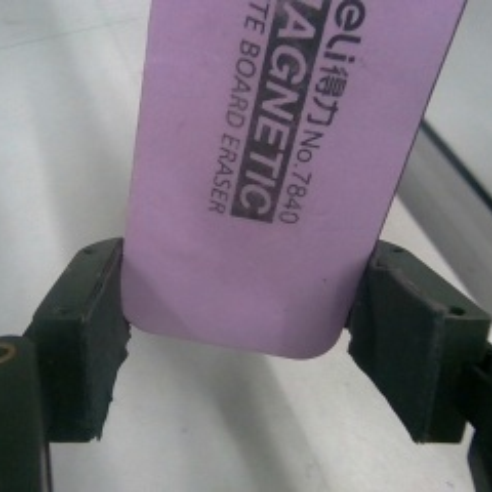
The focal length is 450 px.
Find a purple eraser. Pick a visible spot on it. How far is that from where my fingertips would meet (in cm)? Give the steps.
Where the fingertips would meet: at (233, 271), depth ≈ 11.2 cm
Purple eraser: at (290, 80), depth ≈ 6.8 cm
Ahead = object depth − fingertip depth = 6.8 − 11.2 = -4.4 cm
Right of the fingertips ≈ 0.5 cm
Down from the fingertips ≈ -3.2 cm
Straight-line distance = √(ahead² + right² + down²) = √((-4.4)² + 0.5² + (-3.2)²) = 5.5 cm
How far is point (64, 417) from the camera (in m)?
0.07
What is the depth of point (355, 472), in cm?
13.4
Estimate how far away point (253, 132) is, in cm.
7.1
